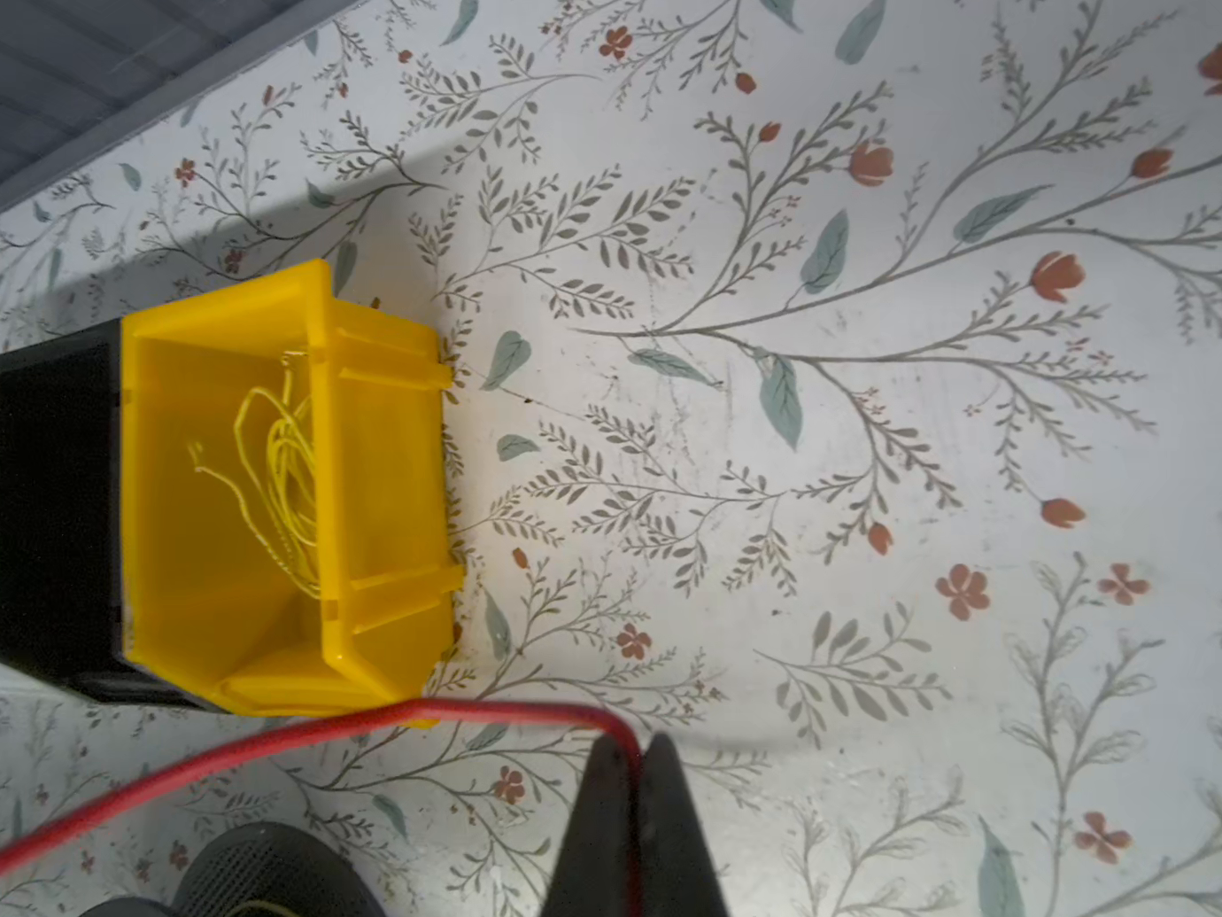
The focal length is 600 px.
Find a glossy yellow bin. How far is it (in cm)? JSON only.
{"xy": [269, 651], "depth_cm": 30.2}
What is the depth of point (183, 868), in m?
0.35
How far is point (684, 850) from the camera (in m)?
0.07
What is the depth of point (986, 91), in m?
0.21
